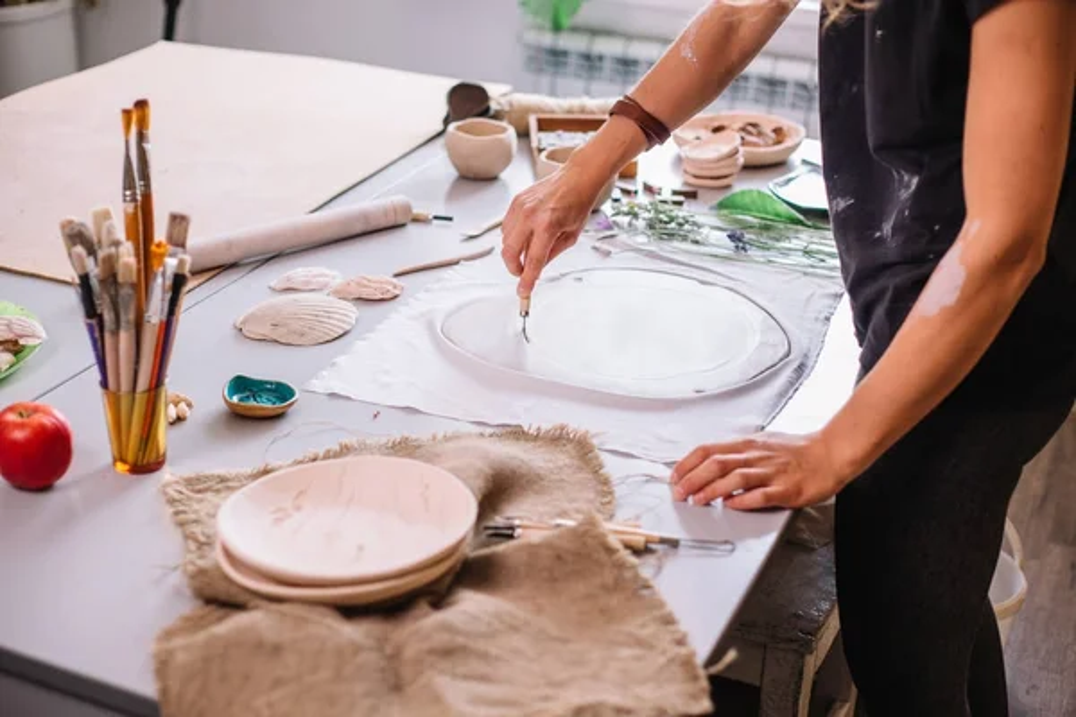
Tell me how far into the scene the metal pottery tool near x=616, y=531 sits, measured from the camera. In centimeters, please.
154.3
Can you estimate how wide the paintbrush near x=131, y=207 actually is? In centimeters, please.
1.1
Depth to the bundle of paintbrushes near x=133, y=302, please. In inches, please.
61.2
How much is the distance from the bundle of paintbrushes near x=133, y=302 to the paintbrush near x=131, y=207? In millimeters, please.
78
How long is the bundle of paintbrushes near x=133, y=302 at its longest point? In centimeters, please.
28.1
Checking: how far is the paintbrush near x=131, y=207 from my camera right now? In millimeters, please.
1576
